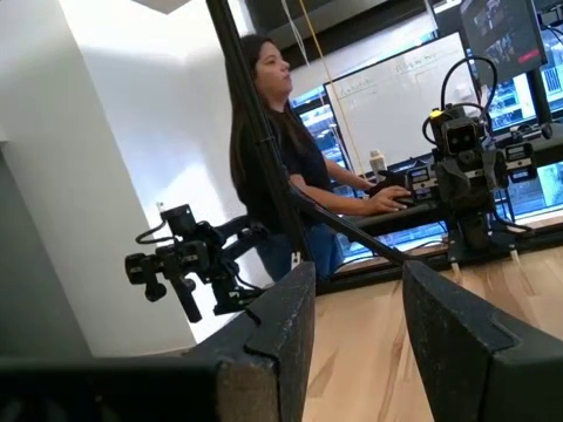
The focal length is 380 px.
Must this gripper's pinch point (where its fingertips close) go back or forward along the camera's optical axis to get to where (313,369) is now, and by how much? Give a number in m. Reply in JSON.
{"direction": "forward", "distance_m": 0.443}

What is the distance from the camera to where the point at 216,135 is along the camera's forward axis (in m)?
3.640

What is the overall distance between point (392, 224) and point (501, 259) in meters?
0.438

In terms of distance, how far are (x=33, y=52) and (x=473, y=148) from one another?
332.3 cm

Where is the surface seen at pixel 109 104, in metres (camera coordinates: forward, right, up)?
(2.887, -1.222, 0.762)

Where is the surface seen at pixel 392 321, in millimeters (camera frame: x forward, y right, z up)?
(601, 180, -180)

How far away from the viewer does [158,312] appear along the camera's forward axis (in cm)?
307.7

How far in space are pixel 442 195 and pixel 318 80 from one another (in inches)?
121.14

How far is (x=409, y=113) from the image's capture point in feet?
9.763

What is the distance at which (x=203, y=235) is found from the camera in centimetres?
94.2

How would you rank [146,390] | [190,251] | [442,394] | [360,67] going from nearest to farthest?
1. [146,390]
2. [442,394]
3. [190,251]
4. [360,67]

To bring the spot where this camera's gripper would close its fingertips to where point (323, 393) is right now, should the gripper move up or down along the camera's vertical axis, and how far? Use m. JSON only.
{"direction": "down", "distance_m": 0.216}

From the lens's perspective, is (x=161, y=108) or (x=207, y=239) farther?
(x=161, y=108)

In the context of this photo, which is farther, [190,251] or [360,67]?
[360,67]

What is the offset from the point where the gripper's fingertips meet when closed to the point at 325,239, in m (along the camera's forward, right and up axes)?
(0.802, 0.084, -0.050)

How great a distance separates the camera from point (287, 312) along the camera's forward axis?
74 mm

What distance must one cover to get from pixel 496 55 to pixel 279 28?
272.0 cm

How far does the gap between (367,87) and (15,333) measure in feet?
11.109

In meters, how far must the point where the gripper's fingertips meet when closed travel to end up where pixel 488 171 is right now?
0.503

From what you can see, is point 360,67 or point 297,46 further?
point 297,46

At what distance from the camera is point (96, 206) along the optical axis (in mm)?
3062

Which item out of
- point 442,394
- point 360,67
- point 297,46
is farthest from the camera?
point 297,46

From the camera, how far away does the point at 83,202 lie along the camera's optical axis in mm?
3092

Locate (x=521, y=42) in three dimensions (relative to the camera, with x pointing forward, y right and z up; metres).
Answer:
(0.925, 0.625, 0.441)

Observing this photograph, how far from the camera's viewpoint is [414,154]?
3.020 meters

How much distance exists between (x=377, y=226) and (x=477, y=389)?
1084 mm

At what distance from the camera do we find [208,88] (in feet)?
11.821
